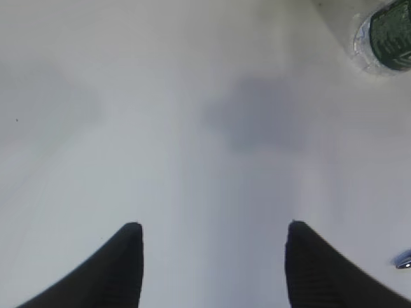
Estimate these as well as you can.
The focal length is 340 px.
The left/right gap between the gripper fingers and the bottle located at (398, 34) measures 13.9 centimeters to the right.
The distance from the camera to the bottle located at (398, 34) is 26.3 centimeters.
